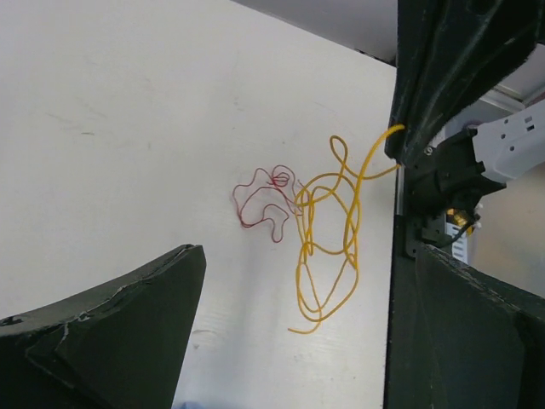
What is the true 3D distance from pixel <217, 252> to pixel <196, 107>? 19.7 centimetres.
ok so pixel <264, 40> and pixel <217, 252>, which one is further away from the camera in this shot Pixel <264, 40>.
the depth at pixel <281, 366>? 41.8 centimetres.
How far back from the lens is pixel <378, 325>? 46.4 centimetres.
